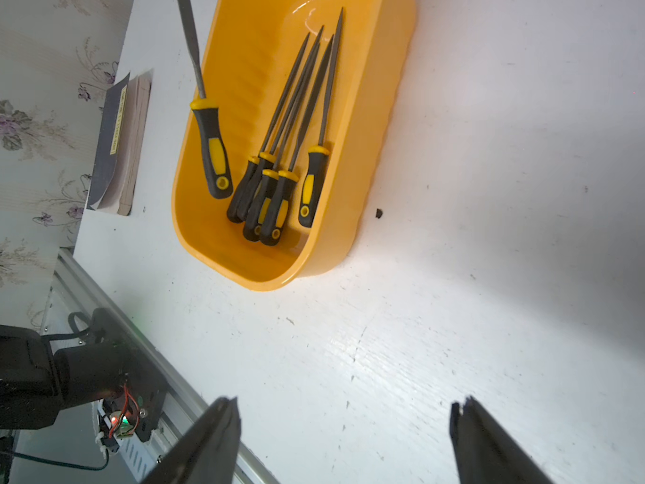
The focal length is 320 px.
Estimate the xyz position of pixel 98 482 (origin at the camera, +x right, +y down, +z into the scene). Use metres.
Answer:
(-0.288, 0.288, 0.428)

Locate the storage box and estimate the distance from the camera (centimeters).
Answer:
(378,116), 21.1 centimeters

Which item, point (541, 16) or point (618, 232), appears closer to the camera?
point (618, 232)

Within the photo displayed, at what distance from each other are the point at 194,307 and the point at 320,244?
0.702 feet

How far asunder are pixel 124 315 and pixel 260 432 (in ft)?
0.868

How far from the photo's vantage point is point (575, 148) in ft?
0.540

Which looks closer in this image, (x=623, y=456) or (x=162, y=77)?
(x=623, y=456)

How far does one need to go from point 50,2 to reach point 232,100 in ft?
1.447

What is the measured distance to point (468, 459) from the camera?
0.262 ft

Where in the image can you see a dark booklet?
(111, 139)

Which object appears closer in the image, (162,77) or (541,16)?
(541,16)

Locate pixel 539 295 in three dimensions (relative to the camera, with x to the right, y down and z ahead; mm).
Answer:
(119, 27, 169)

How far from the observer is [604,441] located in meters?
0.150

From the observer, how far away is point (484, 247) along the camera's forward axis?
0.188 m

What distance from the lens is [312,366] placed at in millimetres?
254

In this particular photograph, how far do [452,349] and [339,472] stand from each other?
122 millimetres

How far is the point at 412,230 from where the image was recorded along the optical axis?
214mm

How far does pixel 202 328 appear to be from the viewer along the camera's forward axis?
0.337 m

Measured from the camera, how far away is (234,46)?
0.283 m
